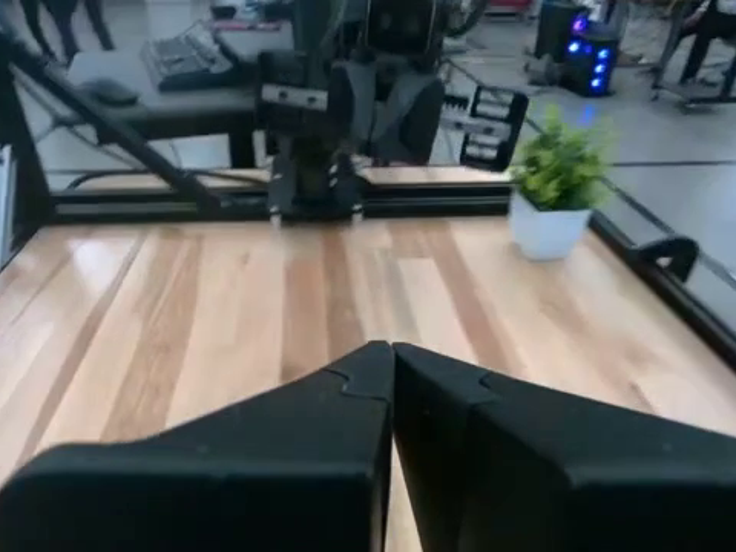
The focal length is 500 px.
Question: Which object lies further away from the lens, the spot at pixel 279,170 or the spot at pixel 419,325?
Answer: The spot at pixel 279,170.

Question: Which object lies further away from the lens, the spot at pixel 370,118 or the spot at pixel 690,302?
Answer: The spot at pixel 690,302.

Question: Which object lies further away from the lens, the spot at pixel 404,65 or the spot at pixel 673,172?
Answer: The spot at pixel 673,172.

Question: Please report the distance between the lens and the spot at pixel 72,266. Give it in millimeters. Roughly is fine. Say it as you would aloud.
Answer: Five hundred fifty-four millimetres.

